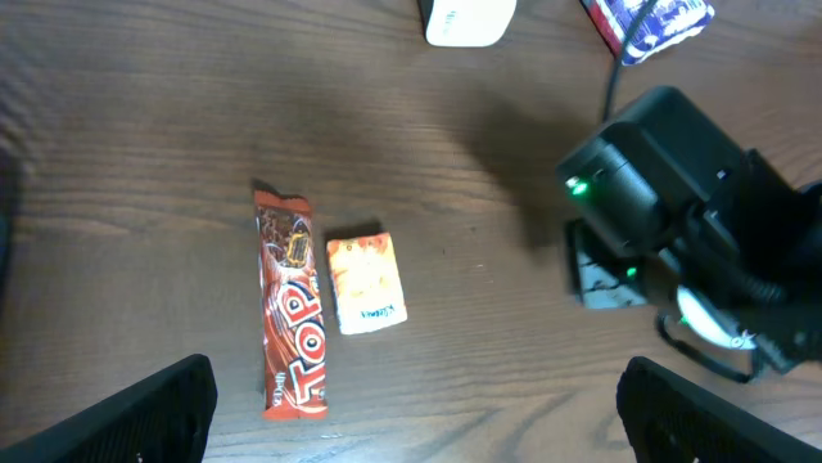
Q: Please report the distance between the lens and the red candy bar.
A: 32.1 cm
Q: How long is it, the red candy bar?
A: 17.3 cm
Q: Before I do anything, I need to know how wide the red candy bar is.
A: 4.4 cm
